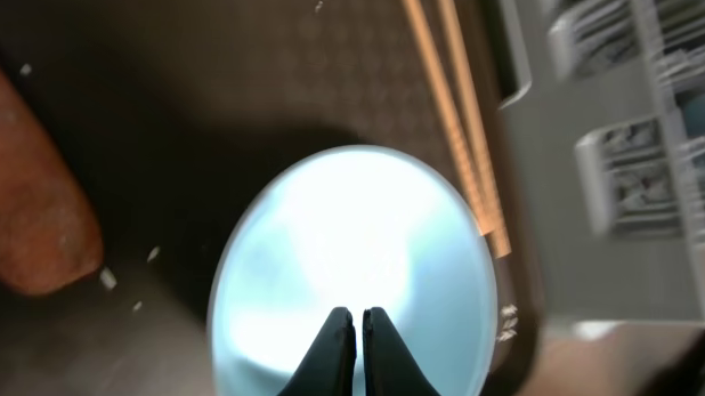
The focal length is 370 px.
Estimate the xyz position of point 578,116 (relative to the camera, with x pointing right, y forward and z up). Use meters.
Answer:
(0.133, 0.213, 0.047)

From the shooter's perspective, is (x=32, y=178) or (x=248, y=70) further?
(x=248, y=70)

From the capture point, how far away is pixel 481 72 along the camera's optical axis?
0.247 metres

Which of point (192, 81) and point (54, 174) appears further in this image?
point (192, 81)

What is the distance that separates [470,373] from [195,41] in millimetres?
186

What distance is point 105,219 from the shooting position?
13.5 centimetres

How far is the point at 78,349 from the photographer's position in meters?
0.127

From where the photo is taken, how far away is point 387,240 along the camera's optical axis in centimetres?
18.1

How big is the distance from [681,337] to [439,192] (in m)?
0.411

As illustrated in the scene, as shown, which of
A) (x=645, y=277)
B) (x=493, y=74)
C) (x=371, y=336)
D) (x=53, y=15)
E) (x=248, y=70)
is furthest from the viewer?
(x=493, y=74)

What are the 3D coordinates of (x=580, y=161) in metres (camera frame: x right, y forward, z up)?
(0.135, 0.216, 0.022)

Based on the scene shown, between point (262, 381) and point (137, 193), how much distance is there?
0.089m

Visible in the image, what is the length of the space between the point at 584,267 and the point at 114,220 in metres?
0.247

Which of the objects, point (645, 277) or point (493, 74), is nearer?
point (645, 277)

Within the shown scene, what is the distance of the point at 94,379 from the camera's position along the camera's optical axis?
12.8 centimetres

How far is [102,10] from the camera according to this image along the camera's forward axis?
143 mm

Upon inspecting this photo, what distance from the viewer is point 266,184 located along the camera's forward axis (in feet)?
0.553

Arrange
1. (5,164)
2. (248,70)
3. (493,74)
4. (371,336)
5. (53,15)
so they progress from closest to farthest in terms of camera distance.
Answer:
(371,336), (5,164), (53,15), (248,70), (493,74)

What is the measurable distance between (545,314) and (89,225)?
0.260 meters

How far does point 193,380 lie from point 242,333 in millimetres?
24

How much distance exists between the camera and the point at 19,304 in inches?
4.75

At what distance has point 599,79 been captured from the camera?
0.201 meters

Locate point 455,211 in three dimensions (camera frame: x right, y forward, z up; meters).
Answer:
(0.046, 0.165, -0.006)
